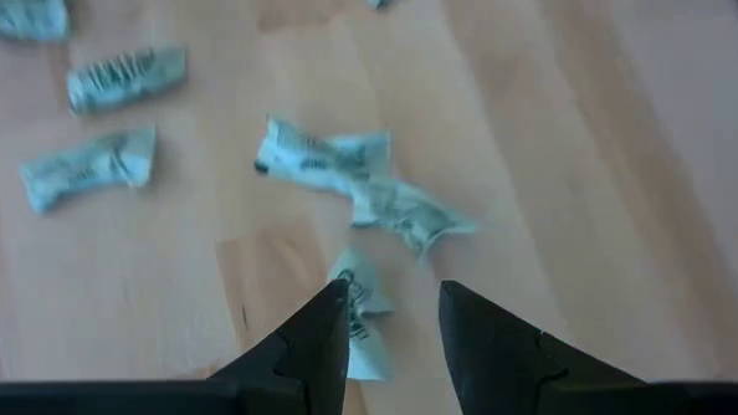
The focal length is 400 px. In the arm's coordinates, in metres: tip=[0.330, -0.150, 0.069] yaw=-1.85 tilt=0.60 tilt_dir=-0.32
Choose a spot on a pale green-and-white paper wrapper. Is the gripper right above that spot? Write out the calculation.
Pale green-and-white paper wrapper: at (353, 269)
Going straight down, the gripper lands at: (380, 309)
Gap right in the picture ~ -0.011 m
Gap up in the picture ~ 0.017 m
Picture right, in the arm's axes = (cos(yaw), sin(yaw)) = (cos(-1.85), sin(-1.85)) = (-0.276, -0.961)
Picture up, in the arm's axes = (-sin(yaw), cos(yaw)) = (0.961, -0.276)
Move = gap right * picture right + gap up * picture up = -0.011 * (-0.276, -0.961) + 0.017 * (0.961, -0.276) = (0.019, 0.006) m
Target = tip + move = (0.330, -0.150) + (0.019, 0.006) = (0.349, -0.144) m
Distance to move = sqrt(0.019**2 + 0.006**2) = 0.01992 m
Lined up (within 0.02 m)? 0.01992 < 0.02, so yes
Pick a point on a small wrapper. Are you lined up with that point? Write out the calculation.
Small wrapper: at (111, 160)
Going straight down, the gripper lands at: (380, 309)
Gap right in the picture ~ -0.114 m
Gap up in the picture ~ 0.062 m
Picture right, in the arm's axes = (cos(yaw), sin(yaw)) = (cos(-1.85), sin(-1.85)) = (-0.276, -0.961)
Picture up, in the arm's axes = (-sin(yaw), cos(yaw)) = (0.961, -0.276)
Move = gap right * picture right + gap up * picture up = -0.114 * (-0.276, -0.961) + 0.062 * (0.961, -0.276) = (0.091, 0.092) m
Target = tip + move = (0.330, -0.150) + (0.091, 0.092) = (0.421, -0.058) m
Distance to move = sqrt(0.091**2 + 0.092**2) = 0.129 m
Lined up (within 0.02 m)? 0.129 >= 0.02, so no
